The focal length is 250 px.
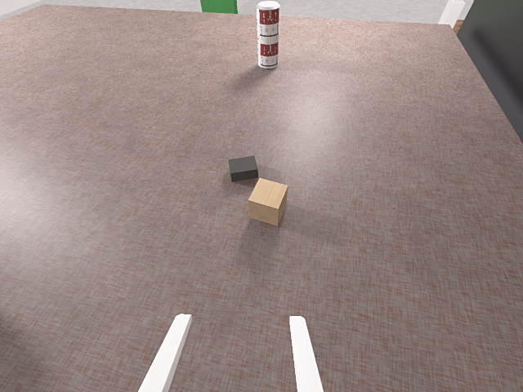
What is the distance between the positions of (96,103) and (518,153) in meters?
0.846

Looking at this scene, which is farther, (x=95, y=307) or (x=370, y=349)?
(x=95, y=307)

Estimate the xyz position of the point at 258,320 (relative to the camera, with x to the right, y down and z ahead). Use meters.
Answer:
(-0.003, 0.139, 0.278)

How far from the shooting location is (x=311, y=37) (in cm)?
77.0

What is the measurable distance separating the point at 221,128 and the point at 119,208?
236 mm

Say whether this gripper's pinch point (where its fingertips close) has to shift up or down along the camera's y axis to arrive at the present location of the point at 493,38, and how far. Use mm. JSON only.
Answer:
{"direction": "up", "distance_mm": 462}

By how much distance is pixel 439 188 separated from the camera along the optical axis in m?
0.388

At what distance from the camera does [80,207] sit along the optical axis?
1.255 ft

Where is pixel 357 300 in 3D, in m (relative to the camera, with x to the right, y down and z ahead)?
(0.111, 0.122, 0.288)

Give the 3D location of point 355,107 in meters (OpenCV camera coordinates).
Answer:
(0.201, -0.189, 0.531)

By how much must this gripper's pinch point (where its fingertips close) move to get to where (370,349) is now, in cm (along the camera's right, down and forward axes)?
(12.3, 10.0, 13.8)

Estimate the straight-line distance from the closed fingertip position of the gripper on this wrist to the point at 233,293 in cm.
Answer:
18.7

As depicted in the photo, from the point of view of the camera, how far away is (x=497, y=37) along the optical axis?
0.626 metres

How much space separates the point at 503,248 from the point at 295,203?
0.275 meters

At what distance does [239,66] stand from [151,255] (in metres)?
0.546

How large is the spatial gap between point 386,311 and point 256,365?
0.154m

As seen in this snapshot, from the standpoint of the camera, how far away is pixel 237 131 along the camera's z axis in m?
0.489

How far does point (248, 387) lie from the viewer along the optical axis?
0.241 metres

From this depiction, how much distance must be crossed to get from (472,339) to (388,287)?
0.293 ft

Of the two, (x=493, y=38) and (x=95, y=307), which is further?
(x=493, y=38)

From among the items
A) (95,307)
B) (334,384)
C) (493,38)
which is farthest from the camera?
(493,38)

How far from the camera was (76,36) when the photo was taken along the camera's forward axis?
2.724ft

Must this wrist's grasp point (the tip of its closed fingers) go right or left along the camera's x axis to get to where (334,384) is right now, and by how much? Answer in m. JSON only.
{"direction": "right", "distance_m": 0.081}

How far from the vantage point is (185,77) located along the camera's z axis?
24.86 inches

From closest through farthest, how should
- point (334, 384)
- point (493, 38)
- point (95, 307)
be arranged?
point (334, 384)
point (95, 307)
point (493, 38)

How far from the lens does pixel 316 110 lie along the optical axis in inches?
20.75

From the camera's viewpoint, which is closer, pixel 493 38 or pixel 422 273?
pixel 422 273
